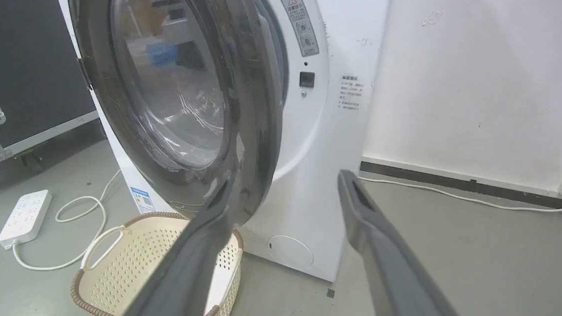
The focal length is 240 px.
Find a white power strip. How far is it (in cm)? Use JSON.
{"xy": [24, 218], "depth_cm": 74.5}
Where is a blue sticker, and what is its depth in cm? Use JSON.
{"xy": [142, 200], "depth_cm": 70.2}
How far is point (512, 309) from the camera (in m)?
0.52
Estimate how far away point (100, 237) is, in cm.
49.8
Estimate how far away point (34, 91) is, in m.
0.90
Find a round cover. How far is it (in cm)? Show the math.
Position in the image: (291, 251)
Edge pixels: (269, 244), (313, 261)
Size in pixels = √((313 - 269)² + (261 - 244)²) = 47 px
Actual size ≈ 11.0 cm
Depth = focal length · actual size / size in pixels = 240 · 11.0 / 47 = 56.2 cm
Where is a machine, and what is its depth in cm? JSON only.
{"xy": [323, 150], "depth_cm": 39.1}
